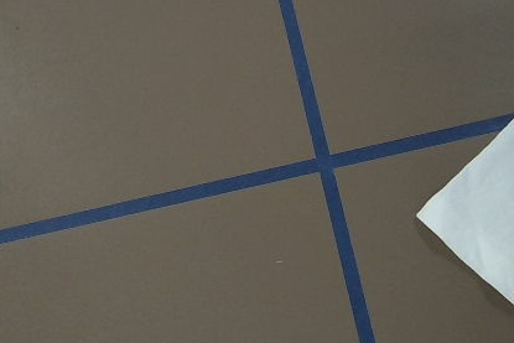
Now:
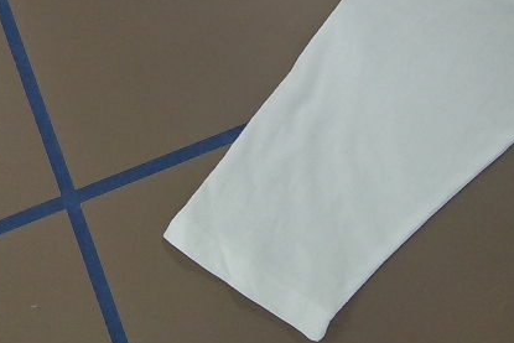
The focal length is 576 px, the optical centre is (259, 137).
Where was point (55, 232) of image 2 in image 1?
[307, 191]
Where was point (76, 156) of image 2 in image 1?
[334, 122]
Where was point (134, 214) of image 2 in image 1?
[387, 189]
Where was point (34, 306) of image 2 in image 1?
[280, 261]
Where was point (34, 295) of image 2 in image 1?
[281, 251]
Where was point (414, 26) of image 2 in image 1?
out of view
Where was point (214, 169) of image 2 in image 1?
[477, 155]
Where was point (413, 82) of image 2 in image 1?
out of view
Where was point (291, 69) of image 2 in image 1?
out of view
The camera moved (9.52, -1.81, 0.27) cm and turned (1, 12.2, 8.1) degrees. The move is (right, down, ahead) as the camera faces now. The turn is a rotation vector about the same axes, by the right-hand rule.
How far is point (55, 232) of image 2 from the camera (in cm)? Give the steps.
Match in image 1: (307, 191)
Lens distortion: small
With the camera's turn undone = (307, 191) rotated by (-1, -12.2, -8.1) degrees = (192, 203)
Shift in x = 192 - 55 = 137 px
Pixels from centre = 192 - 259 = -67 px
Depth = (focal length * move right - pixels from centre * move ahead) / shift = (576 * 9.52 - (-67) * 0.27) / 137 = (5483.52 - (-18.09)) / 137 = 5501.61 / 137 = 40.2 cm
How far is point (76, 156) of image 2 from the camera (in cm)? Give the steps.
Match in image 1: (334, 122)
Lens distortion: small
With the camera's turn undone = (334, 122) rotated by (-1, -12.2, -8.1) degrees = (209, 130)
Shift in x = 209 - 76 = 133 px
Pixels from centre = 209 - 259 = -50 px
Depth = (focal length * move right - pixels from centre * move ahead) / shift = (576 * 9.52 - (-50) * 0.27) / 133 = (5483.52 - (-13.5)) / 133 = 5497.02 / 133 = 41.3 cm
